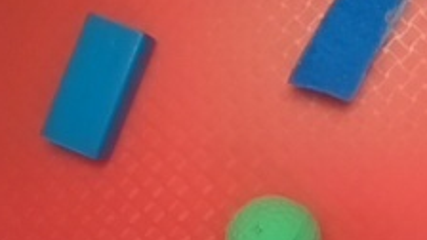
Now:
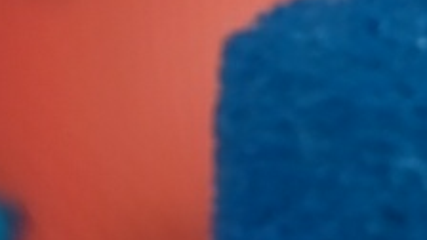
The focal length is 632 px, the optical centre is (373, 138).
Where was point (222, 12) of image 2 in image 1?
out of view
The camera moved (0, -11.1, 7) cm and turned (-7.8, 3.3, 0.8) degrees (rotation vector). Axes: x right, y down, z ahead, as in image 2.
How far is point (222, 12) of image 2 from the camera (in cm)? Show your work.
Same point in image 1: out of view, so can't triangulate
Depth ≈ 22.1 cm
